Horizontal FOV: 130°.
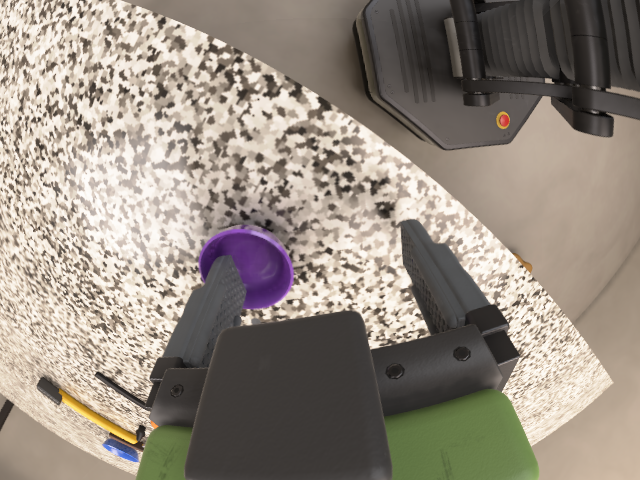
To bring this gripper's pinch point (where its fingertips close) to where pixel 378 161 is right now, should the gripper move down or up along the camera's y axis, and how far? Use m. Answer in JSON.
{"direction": "up", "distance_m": 0.055}

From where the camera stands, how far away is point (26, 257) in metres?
0.173

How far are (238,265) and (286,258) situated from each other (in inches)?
1.62

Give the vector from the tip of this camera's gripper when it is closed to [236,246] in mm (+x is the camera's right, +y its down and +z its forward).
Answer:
(-50, -7, 9)

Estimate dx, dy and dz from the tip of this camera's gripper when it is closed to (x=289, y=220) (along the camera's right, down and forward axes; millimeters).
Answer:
(-17, -22, 10)

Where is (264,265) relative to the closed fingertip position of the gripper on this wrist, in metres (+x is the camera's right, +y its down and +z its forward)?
(-0.034, 0.005, 0.017)

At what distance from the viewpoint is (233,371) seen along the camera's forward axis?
0.046 metres

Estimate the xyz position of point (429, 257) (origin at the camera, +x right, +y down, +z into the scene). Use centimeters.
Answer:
(4.7, 0.7, 11.5)

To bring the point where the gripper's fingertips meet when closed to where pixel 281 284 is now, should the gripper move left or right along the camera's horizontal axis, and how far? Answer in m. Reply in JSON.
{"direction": "left", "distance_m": 0.022}

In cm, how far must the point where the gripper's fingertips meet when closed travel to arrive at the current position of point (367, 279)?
5.0

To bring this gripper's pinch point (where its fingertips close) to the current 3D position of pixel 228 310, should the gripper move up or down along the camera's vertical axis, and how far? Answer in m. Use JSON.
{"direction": "down", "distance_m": 0.025}

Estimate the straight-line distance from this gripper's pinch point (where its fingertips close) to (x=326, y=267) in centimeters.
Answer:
2.9

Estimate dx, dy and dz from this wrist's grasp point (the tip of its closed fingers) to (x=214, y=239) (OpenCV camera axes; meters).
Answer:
(-0.055, -0.011, -0.014)

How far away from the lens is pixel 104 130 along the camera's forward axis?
132mm

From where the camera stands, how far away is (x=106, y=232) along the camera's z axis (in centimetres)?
16.6

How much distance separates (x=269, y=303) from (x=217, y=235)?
5.3 centimetres

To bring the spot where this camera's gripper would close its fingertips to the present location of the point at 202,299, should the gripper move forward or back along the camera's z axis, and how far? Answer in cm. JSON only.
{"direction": "back", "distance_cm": 3.8}

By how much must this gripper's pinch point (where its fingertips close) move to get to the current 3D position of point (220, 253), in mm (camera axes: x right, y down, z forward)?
(-60, -2, 9)

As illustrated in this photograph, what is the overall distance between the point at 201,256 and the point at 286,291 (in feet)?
0.174

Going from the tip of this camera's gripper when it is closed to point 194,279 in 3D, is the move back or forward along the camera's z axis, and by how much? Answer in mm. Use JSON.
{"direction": "forward", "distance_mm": 29}
